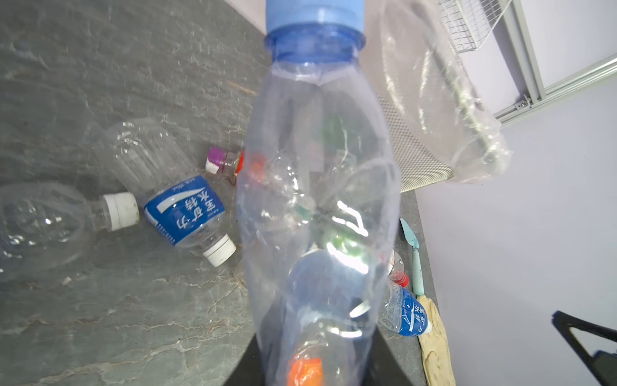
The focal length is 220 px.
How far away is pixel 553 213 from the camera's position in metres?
0.58

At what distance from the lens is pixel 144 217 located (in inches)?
9.60

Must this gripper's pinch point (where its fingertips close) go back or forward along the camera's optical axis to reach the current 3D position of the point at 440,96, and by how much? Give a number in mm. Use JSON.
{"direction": "forward", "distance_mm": 107}

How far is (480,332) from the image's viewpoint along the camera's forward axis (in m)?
0.61

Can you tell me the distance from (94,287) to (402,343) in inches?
21.16

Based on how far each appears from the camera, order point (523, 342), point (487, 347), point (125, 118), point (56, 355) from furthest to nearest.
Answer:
point (487, 347), point (523, 342), point (125, 118), point (56, 355)

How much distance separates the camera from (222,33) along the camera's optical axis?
417 millimetres

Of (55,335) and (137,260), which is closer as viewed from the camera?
(55,335)

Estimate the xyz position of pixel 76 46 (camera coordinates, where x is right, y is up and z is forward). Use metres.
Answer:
(-0.277, 0.157, 0.254)

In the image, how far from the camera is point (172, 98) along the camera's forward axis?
12.19 inches

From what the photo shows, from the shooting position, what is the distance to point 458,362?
63.0 centimetres

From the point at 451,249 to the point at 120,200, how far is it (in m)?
0.85

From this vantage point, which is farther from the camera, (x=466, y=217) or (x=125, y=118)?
(x=466, y=217)

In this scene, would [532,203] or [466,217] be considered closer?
[532,203]

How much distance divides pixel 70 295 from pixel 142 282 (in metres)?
0.05

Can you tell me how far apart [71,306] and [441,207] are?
0.91m

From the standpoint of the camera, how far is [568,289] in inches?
20.46

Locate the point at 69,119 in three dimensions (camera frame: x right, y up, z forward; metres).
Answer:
(-0.257, 0.069, 0.229)

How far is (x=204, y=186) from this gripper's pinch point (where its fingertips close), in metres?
0.20

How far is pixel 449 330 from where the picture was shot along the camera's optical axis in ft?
2.19

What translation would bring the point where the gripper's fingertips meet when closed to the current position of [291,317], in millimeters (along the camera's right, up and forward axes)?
(-5, 18, -34)

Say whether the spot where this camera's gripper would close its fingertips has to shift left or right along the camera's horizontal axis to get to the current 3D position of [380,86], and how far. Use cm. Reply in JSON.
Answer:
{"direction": "right", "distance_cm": 7.3}

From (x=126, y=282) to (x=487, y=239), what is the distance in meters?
0.85

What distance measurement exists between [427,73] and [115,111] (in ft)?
1.14

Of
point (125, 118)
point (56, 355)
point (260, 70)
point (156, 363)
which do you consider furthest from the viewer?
point (260, 70)

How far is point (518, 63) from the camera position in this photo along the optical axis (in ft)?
1.85

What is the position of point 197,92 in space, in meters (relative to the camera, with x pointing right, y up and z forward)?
(-0.180, 0.142, 0.339)
